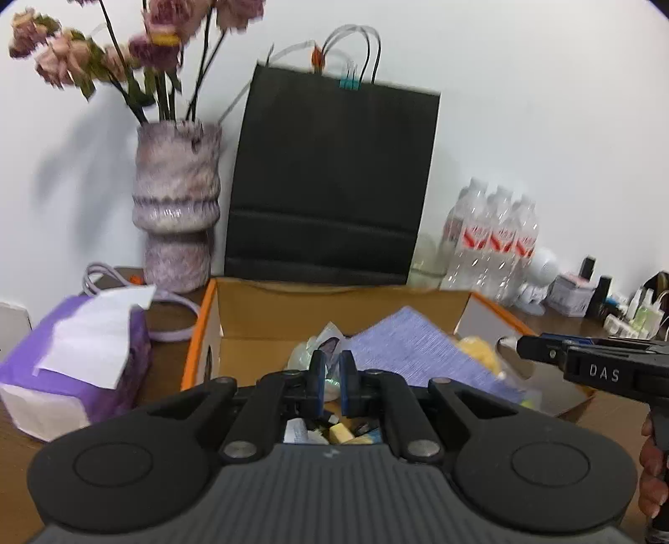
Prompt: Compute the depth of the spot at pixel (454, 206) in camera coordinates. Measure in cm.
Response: 53.8 centimetres

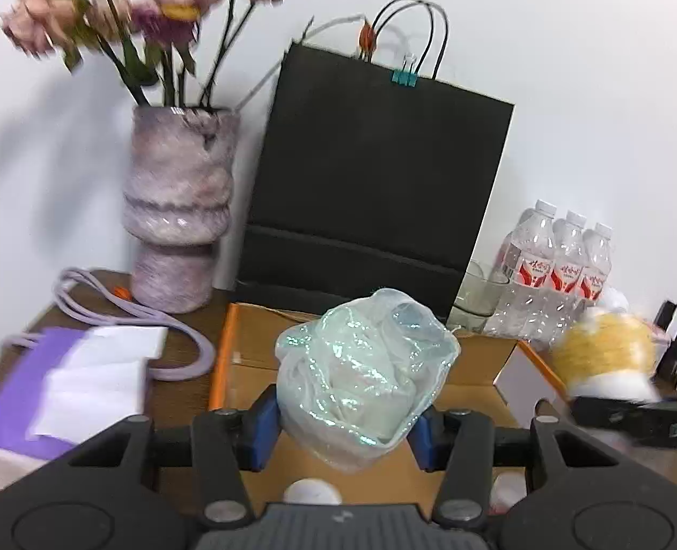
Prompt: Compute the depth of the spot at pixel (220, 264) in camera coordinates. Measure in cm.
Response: 54.4 centimetres

